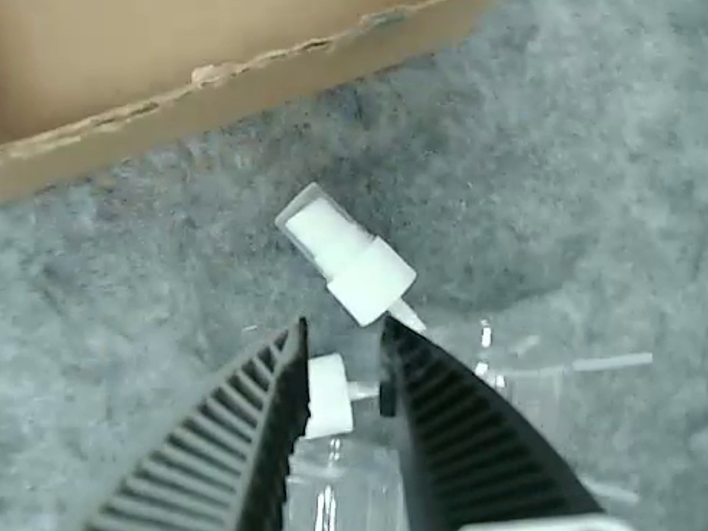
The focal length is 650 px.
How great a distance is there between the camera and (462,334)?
0.656ft

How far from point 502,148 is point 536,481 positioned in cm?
13.5

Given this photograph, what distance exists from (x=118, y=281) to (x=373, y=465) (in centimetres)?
9.4

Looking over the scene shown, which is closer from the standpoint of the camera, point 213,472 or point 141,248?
point 213,472

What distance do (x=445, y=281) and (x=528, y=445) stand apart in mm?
109

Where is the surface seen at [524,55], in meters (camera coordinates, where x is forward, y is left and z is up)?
(0.205, -0.054, 0.066)

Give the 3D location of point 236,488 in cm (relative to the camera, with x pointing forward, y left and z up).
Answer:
(9.0, 1.6, -3.1)

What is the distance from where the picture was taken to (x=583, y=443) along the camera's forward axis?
0.20 m

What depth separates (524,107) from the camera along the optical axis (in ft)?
0.67

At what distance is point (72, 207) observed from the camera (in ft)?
0.65

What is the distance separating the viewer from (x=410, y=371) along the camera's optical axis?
118 millimetres

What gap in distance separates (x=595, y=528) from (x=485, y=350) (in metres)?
0.12

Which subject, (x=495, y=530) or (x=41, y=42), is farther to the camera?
(x=41, y=42)

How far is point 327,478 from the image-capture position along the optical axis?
0.20 meters

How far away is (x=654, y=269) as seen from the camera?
203mm

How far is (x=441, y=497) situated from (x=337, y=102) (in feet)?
0.47

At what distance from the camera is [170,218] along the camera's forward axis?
0.20 metres

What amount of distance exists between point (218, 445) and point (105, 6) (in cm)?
16.2

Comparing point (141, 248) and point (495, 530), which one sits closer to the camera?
point (495, 530)

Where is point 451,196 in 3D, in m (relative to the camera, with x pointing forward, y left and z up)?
(0.202, -0.030, 0.022)

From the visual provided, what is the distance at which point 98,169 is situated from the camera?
19.8 cm
